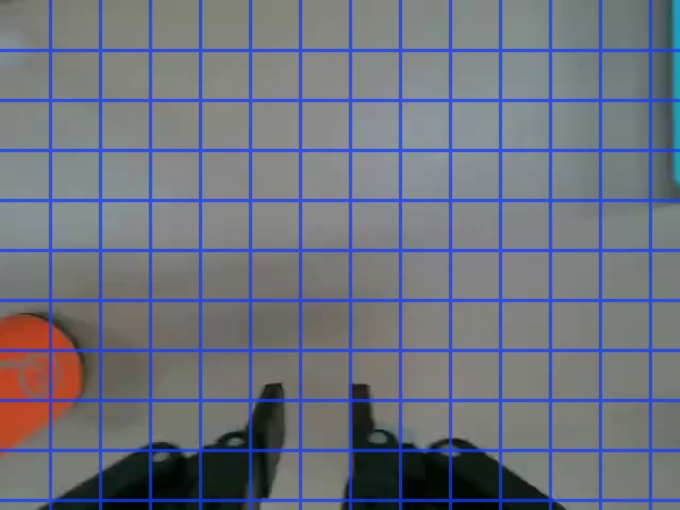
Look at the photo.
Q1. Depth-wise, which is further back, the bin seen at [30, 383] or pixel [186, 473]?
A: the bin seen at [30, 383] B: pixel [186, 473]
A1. A: the bin seen at [30, 383]

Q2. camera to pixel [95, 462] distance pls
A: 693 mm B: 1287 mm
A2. A: 693 mm

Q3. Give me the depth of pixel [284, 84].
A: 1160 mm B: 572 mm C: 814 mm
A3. B: 572 mm

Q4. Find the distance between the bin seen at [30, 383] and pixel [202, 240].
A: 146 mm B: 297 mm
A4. B: 297 mm

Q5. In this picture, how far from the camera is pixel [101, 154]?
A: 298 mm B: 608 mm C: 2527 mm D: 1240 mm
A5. B: 608 mm

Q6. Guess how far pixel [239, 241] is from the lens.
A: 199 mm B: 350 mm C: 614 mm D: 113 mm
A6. C: 614 mm

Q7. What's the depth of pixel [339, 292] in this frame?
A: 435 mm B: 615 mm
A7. B: 615 mm

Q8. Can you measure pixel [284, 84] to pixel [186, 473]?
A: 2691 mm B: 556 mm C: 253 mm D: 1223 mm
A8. B: 556 mm

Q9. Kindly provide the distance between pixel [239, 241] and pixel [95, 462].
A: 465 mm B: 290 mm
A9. A: 465 mm

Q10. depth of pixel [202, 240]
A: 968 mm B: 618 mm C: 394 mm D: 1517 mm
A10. B: 618 mm

